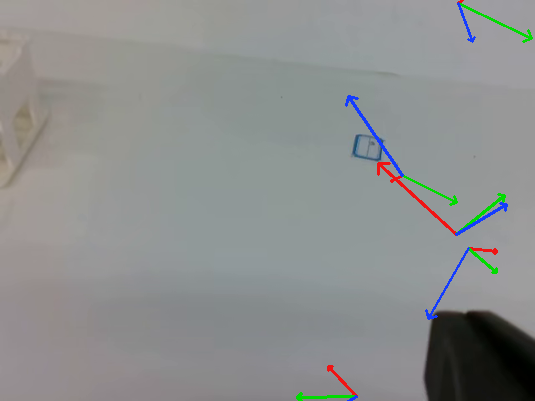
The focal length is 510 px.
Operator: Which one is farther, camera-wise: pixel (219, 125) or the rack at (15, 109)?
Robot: Pixel (219, 125) is the farther one.
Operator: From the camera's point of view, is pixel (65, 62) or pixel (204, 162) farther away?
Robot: Pixel (65, 62).
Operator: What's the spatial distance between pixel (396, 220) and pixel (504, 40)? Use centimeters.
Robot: Around 29.6cm, point to point.
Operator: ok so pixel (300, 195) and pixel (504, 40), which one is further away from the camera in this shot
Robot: Pixel (504, 40) is more distant.
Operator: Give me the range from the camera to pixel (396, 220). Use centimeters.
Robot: It's 37.6cm away.
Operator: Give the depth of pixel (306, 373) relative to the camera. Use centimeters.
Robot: I'd say 27.4cm.
